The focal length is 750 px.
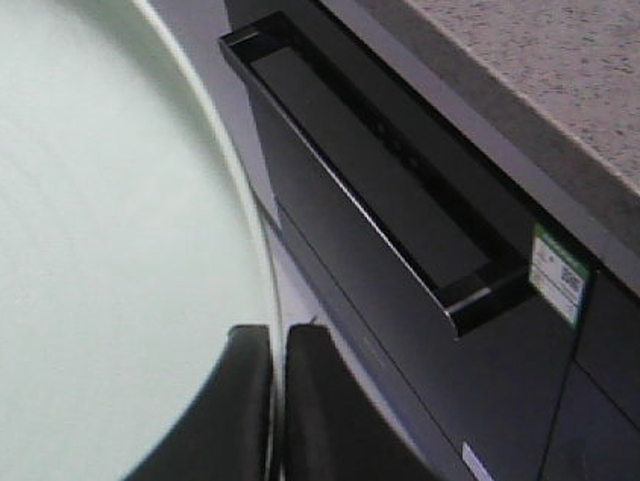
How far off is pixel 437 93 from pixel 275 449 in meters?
0.384

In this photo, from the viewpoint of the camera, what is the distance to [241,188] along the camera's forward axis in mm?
149

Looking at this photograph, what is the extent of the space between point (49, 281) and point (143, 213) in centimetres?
2.6

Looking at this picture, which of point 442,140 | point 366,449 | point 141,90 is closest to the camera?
point 366,449

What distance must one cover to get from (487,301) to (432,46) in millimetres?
194

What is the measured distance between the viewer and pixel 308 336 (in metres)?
0.112

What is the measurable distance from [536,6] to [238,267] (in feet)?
1.021

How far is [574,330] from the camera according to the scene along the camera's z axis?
480 millimetres

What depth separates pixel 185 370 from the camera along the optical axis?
156mm

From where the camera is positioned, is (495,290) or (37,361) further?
(495,290)

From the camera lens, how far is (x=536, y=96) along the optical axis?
36.1cm

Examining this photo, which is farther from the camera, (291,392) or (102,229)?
(102,229)

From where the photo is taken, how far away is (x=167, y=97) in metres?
0.155

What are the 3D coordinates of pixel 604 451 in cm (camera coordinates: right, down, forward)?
(19.2, 14.2, 53.2)

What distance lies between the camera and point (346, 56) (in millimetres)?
577

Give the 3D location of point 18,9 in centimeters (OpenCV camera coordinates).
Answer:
(-6.6, -5.1, 15.9)

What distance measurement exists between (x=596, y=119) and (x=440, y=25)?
4.26 inches

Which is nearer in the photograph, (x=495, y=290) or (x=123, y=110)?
(x=123, y=110)

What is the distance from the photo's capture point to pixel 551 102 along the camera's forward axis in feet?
1.170

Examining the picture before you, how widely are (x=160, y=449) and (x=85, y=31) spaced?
106 mm

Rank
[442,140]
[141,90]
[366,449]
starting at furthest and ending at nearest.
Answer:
[442,140], [141,90], [366,449]

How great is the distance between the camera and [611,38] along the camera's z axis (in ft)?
1.237

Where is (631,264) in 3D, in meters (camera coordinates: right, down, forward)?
(0.155, 0.012, 0.387)
